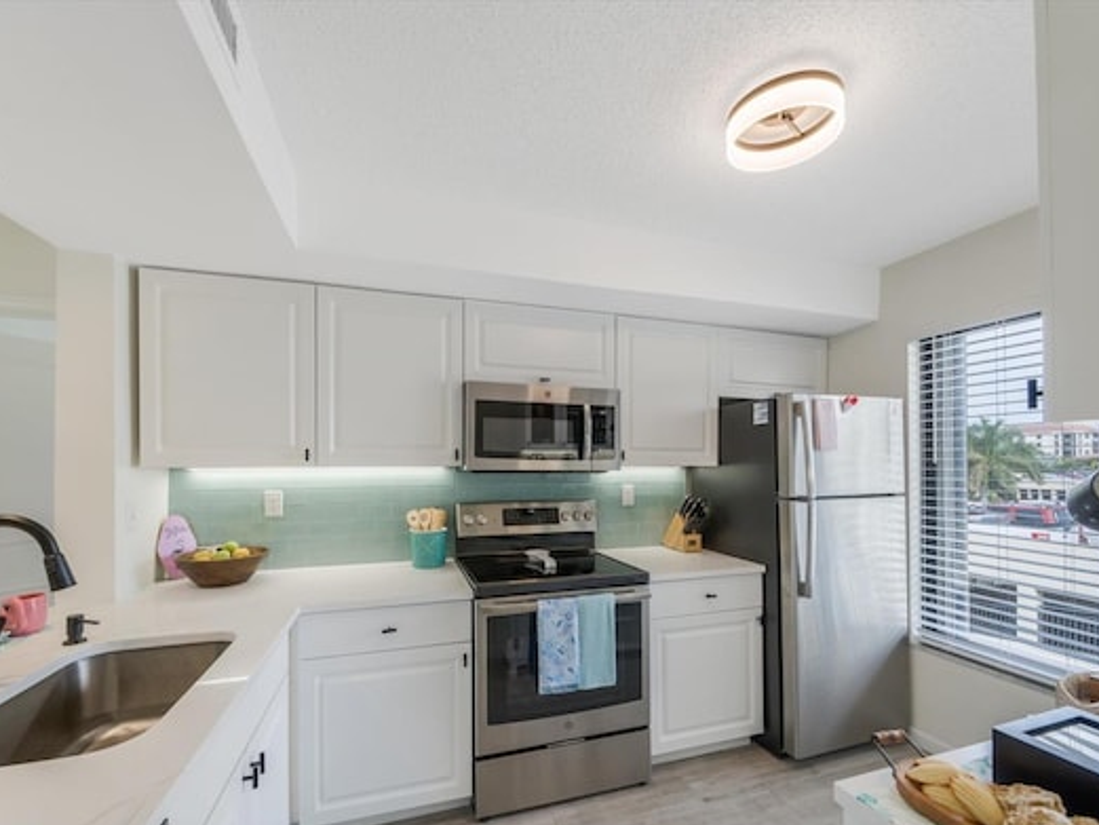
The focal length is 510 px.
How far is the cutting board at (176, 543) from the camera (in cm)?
211.5
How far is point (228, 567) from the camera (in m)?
1.979
